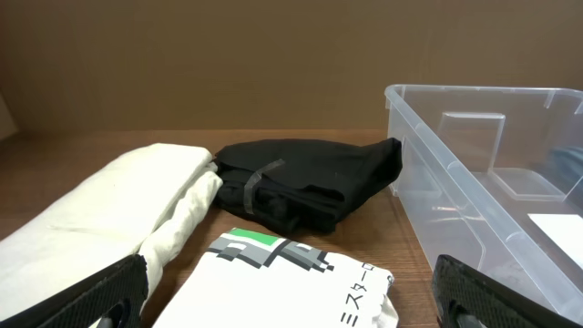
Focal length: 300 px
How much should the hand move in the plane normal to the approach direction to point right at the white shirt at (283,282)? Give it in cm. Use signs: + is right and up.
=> (-0.7, -13.0)
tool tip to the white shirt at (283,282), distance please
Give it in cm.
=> 17.2
